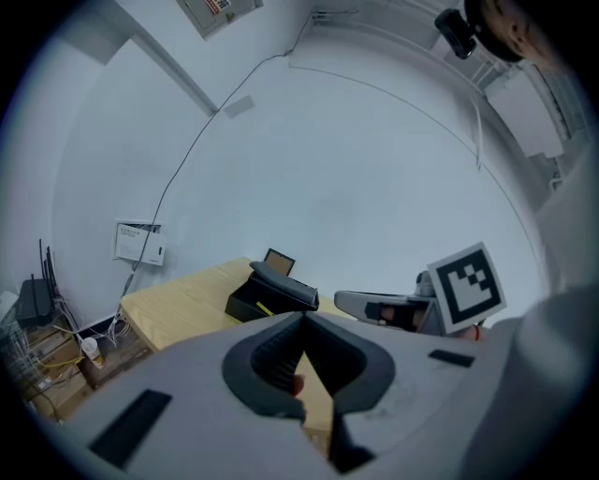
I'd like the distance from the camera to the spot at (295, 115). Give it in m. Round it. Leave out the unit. 0.67
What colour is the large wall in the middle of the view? The wall is white.
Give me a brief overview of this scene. A wide-angle view looks past a gripper with dark jaws towards a light wooden table against a pale wall. A dark open container rests on the table, and a second gripper device with a square black-and-white marker is to its right. Cables and a black device with antennas are on the left, and part of a person's head shows at the top right.
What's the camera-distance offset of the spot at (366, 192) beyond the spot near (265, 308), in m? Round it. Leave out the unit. 0.28
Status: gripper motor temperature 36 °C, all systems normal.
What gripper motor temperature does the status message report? The reported gripper motor temperature is 36 °C.
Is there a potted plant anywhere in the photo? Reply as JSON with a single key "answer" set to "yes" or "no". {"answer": "no"}
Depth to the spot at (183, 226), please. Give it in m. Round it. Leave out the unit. 0.75
